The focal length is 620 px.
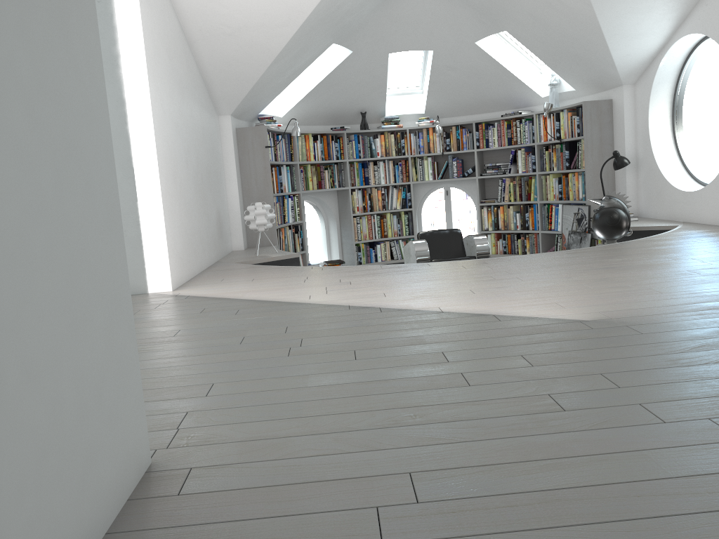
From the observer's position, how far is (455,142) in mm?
8796

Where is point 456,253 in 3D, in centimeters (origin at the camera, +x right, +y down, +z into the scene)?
(111, 2, 713)

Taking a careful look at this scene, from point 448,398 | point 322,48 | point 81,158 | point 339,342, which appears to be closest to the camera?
point 81,158

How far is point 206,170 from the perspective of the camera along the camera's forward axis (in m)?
5.84

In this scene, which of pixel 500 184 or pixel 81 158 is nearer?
pixel 81 158

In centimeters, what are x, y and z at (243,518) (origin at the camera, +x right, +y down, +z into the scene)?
(-23, 53, 124)

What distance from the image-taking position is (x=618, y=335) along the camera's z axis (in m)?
2.32

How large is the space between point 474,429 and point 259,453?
54 centimetres

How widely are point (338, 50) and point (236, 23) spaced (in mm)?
2502

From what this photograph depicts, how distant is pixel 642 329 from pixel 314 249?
27.7m

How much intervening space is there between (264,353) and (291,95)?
19.7 feet

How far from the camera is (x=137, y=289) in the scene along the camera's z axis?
14.1ft

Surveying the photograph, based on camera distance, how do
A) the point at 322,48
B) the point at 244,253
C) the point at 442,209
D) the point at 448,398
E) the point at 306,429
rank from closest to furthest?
the point at 306,429
the point at 448,398
the point at 244,253
the point at 322,48
the point at 442,209

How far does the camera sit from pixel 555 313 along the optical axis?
2.75 metres

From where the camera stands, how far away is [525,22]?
21.7 feet

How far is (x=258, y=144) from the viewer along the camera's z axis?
7.05m

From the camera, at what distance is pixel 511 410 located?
169 cm

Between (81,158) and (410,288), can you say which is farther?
(410,288)

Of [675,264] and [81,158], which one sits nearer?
[81,158]

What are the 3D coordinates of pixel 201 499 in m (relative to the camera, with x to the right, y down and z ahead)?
(-0.34, 0.53, 1.33)

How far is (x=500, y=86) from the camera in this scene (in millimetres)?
8273

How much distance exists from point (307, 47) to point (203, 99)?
1.21m

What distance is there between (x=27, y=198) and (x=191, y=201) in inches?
164
